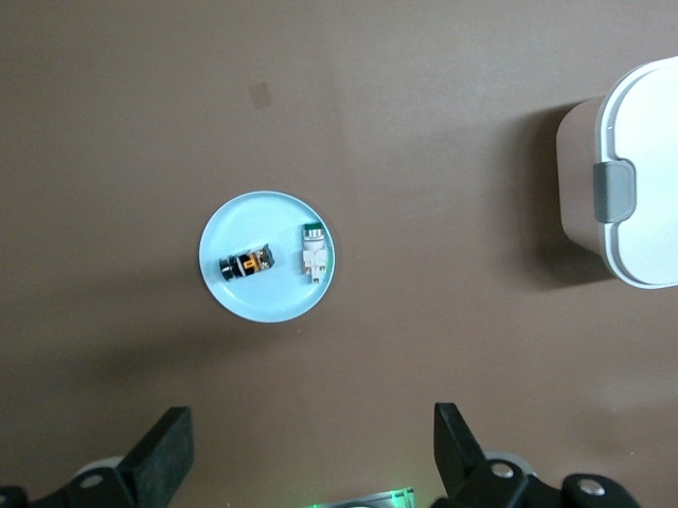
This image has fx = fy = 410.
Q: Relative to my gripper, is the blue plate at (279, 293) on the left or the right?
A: left
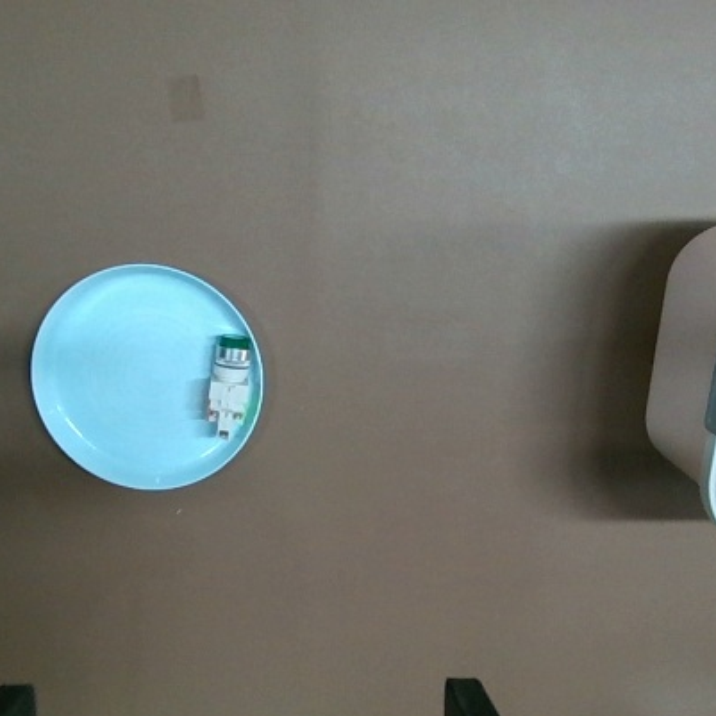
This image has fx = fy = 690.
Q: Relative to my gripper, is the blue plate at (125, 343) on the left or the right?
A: left
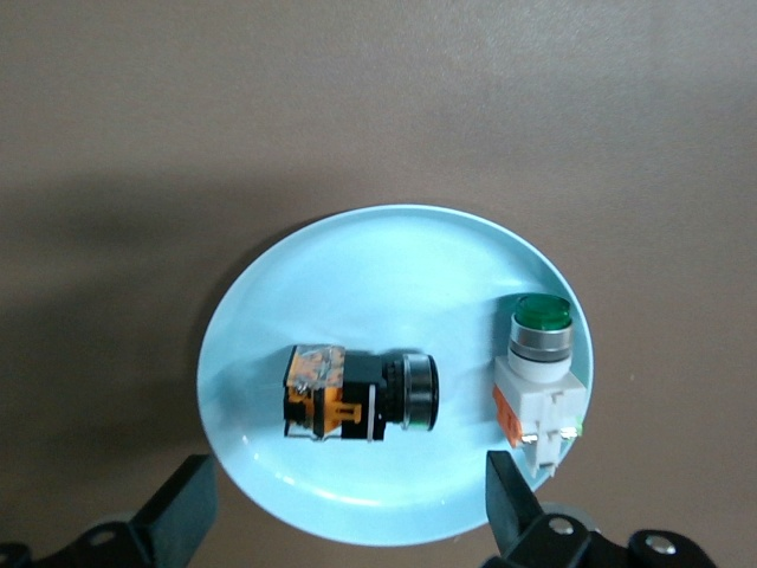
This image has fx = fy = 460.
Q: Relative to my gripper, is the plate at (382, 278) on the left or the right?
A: right
